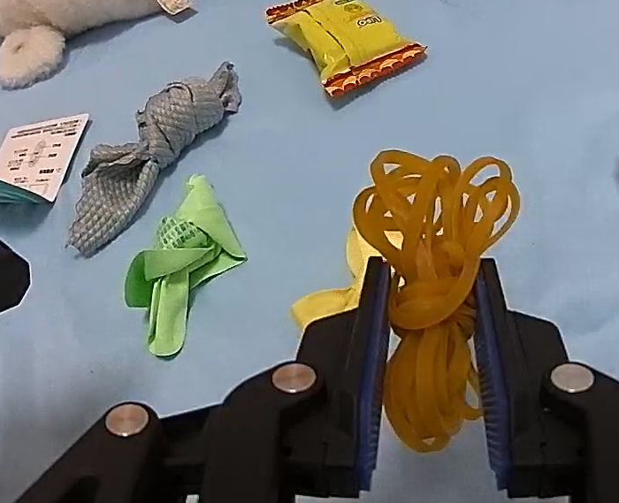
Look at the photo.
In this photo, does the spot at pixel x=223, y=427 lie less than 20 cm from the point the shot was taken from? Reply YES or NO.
YES.
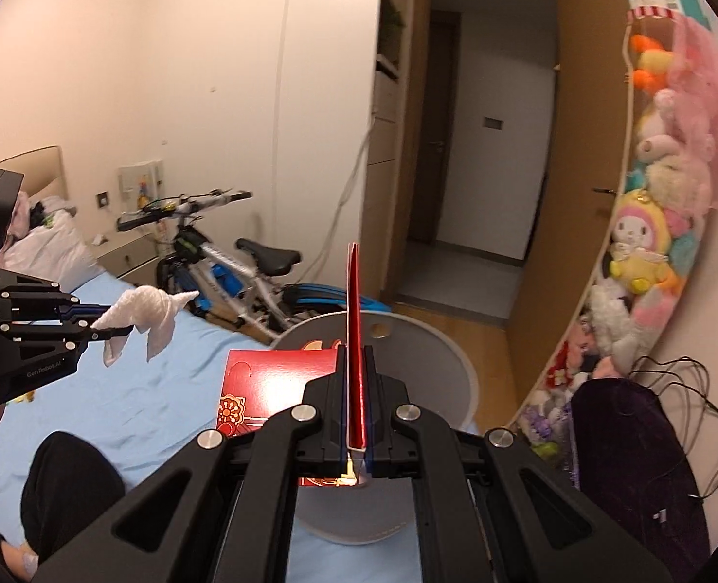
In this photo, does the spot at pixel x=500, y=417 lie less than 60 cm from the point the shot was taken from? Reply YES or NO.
NO.
